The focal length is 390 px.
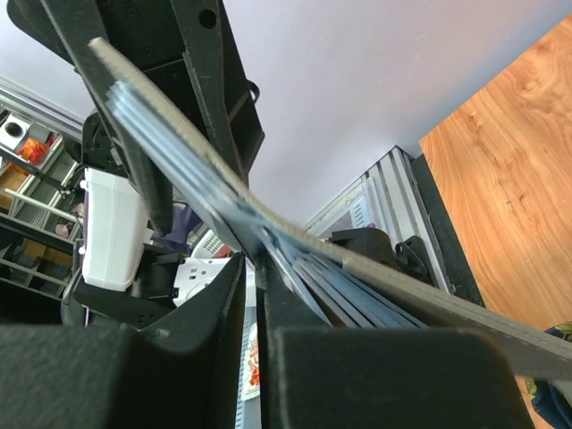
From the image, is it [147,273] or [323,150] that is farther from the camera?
[323,150]

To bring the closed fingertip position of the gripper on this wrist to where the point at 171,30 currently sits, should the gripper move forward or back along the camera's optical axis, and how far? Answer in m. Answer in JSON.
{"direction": "forward", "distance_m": 0.027}

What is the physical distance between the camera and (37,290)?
3.961 meters

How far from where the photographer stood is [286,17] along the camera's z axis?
21.61 inches

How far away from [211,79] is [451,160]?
1.658 feet

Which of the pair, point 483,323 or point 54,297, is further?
point 54,297

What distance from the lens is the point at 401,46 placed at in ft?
1.893

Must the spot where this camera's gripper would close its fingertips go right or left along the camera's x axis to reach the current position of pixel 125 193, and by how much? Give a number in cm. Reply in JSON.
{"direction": "left", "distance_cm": 13.2}

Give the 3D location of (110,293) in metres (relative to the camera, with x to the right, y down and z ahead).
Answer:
(-0.199, 0.090, 0.426)

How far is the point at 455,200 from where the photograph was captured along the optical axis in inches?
21.13

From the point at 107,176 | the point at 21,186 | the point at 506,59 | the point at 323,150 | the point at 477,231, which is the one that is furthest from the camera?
the point at 21,186

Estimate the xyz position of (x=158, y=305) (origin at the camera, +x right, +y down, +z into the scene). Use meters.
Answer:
(-0.150, 0.106, 0.445)

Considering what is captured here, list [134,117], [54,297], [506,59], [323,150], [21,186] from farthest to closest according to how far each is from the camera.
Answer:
[54,297], [21,186], [323,150], [506,59], [134,117]

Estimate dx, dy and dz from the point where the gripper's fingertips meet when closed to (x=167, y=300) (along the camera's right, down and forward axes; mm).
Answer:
(-128, 84, 303)

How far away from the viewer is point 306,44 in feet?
1.887

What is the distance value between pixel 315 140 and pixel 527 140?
12.92 inches

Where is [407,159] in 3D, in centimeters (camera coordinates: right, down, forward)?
(21.7, -9.8, 69.7)

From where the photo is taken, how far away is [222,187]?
0.109 metres

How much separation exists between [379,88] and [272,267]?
0.569 m

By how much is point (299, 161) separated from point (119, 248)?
41.6 cm

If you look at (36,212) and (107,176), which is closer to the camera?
(107,176)

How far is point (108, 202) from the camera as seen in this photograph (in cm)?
34.6

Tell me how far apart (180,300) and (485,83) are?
0.563 metres

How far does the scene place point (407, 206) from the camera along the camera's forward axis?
0.615m

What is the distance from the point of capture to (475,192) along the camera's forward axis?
0.515m

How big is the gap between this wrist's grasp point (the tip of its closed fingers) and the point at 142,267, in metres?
0.358

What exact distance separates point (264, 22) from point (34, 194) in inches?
164.07
